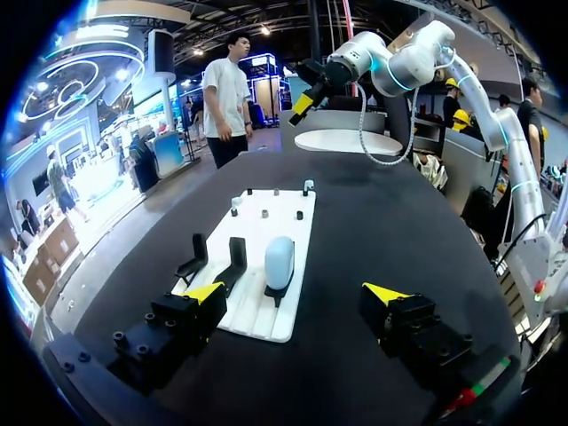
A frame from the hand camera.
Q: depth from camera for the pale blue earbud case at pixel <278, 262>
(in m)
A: 0.165 meters
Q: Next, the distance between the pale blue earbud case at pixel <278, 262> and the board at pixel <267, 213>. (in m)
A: 0.158 meters
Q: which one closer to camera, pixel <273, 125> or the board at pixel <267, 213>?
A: The board at pixel <267, 213>
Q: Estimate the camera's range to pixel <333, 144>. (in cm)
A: 87.0 centimeters
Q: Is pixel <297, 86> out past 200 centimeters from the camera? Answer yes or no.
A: No
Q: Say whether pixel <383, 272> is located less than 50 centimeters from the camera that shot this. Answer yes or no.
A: Yes
